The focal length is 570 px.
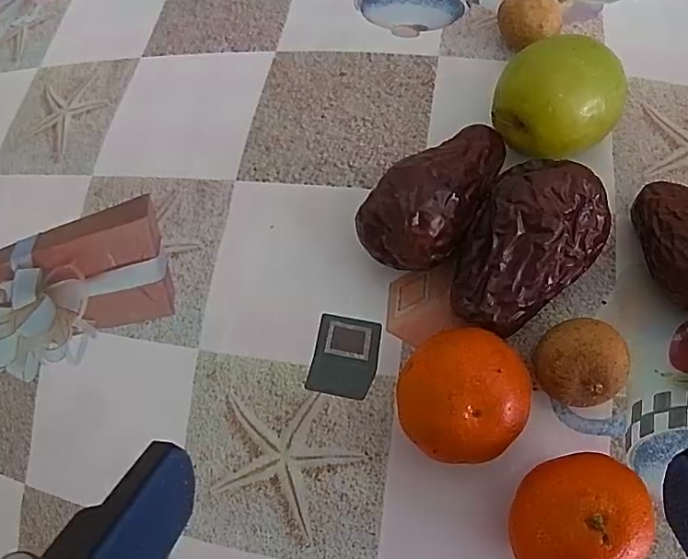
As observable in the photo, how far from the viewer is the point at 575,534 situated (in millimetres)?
115

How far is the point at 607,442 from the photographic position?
0.484 feet

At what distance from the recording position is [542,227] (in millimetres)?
141

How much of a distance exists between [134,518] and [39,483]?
120 millimetres

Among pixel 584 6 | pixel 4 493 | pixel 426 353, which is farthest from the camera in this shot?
pixel 584 6

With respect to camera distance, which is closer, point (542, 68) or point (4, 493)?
point (542, 68)

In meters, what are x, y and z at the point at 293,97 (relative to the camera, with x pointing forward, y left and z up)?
(0.203, 0.020, 0.068)

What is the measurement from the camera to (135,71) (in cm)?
22.3

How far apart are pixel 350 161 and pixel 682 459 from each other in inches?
5.49

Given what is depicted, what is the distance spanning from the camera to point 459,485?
15.2cm

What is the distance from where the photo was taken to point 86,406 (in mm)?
179

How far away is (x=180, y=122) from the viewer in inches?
8.23

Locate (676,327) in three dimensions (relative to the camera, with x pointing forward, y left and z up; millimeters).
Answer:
(154, -103, -15)

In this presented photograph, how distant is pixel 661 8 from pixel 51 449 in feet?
0.965

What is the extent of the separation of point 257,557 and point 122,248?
0.115 metres

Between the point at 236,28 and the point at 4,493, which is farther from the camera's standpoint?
the point at 236,28

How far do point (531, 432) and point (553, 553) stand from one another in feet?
0.138

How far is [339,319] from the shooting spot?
6.82 inches

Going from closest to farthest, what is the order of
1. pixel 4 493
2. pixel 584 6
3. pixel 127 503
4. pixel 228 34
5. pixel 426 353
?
1. pixel 127 503
2. pixel 426 353
3. pixel 4 493
4. pixel 584 6
5. pixel 228 34

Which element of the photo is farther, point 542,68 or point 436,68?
point 436,68

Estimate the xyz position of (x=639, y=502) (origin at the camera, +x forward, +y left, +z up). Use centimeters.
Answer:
(11.6, -7.0, -5.5)

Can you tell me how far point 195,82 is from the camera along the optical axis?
8.45 inches
